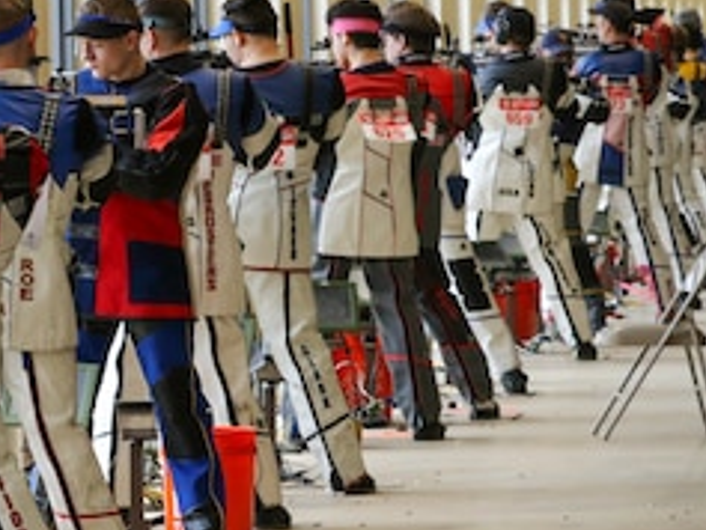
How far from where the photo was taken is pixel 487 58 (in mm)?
33180

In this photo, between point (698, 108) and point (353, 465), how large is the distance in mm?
23644

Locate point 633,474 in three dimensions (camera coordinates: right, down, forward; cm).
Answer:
(114, 86, 2506)

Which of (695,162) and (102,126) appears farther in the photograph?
(695,162)

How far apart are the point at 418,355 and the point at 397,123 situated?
5.43 ft

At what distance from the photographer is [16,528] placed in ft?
52.2

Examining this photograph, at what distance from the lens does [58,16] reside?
89.0 feet

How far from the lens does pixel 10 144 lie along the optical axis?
51.5ft

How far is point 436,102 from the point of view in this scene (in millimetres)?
27032

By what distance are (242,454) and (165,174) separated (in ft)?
7.75

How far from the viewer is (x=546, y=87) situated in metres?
33.0

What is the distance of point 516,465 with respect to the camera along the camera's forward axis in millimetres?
25811

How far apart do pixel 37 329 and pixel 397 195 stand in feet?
29.0

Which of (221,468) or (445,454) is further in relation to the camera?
(445,454)

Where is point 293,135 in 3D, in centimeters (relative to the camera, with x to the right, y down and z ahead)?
(-22, -49, 2311)

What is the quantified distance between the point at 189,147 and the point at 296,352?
4.72m

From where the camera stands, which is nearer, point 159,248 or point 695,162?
point 159,248

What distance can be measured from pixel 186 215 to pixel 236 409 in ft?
3.50

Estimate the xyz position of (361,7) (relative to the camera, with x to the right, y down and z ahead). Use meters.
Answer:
(0.04, -1.07, 25.53)

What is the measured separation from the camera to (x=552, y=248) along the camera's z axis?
35048 millimetres

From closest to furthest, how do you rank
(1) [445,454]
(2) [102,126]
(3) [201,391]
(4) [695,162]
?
(2) [102,126] → (3) [201,391] → (1) [445,454] → (4) [695,162]

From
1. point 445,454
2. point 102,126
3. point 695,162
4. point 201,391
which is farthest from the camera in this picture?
point 695,162

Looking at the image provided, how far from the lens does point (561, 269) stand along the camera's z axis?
35574mm
